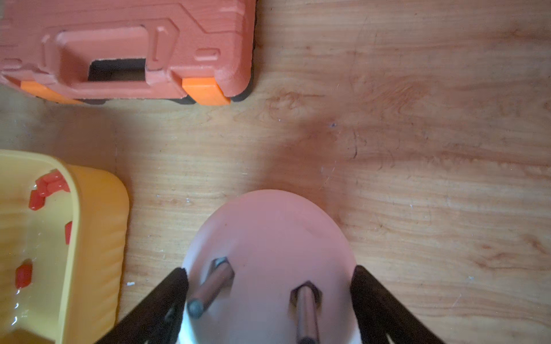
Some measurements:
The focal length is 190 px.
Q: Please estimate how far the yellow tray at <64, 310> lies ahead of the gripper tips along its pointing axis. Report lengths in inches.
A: The yellow tray at <64, 310>: 1 in.
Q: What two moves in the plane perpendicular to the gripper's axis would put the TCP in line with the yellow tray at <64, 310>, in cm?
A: Move 17 cm left and 8 cm down.
